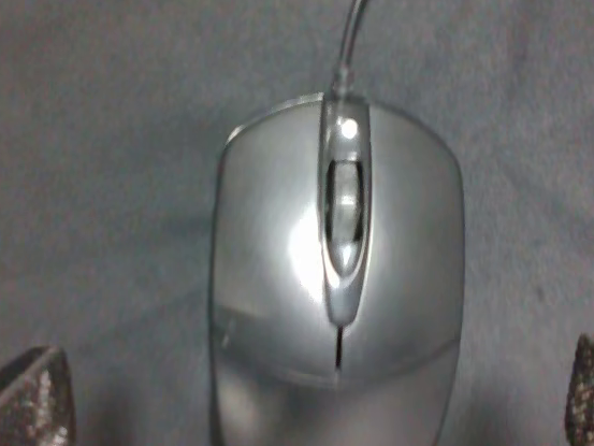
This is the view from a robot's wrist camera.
**What's the distance from my viewpoint to the point at (57, 142)? A rough figure will do.**
The camera is 17 cm from the point at (57, 142).

**How far does the point at (193, 24) lie from the point of view of this shot? A rough figure will do.**
16 cm or so.

**Does the point at (269, 382) or the point at (0, 333) sit farther from the camera?**
My answer is the point at (0, 333).

